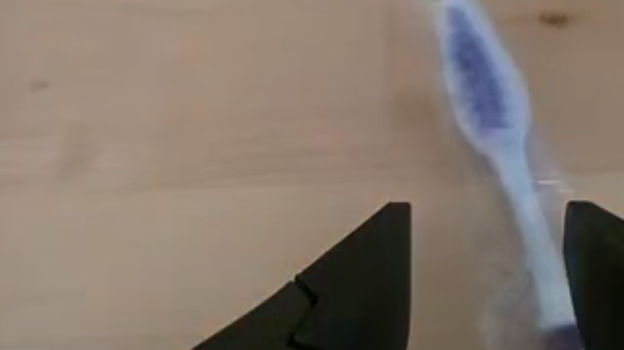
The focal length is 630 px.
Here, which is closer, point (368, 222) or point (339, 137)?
point (368, 222)

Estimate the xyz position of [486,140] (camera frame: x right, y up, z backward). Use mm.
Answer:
(33, 6, -116)

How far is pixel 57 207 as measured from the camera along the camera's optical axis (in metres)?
0.123

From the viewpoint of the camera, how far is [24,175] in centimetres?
12.4

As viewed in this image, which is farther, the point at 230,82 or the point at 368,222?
the point at 230,82

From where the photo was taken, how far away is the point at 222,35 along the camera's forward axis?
12.5 cm

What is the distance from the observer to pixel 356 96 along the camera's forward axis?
0.394 feet

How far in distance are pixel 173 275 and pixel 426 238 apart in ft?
0.148

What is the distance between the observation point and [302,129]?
0.395 ft

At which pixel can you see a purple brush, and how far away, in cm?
(496, 127), 11.6 cm

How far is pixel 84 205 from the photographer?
0.122 m

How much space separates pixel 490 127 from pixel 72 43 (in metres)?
0.081

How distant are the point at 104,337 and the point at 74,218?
2.1 centimetres

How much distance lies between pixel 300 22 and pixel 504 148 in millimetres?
47

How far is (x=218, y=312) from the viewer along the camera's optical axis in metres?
0.117

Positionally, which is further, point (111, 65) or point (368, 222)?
point (111, 65)

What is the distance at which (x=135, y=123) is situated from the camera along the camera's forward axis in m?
0.124

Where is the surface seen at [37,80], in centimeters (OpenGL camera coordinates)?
(-5.0, 1.8, -12.7)
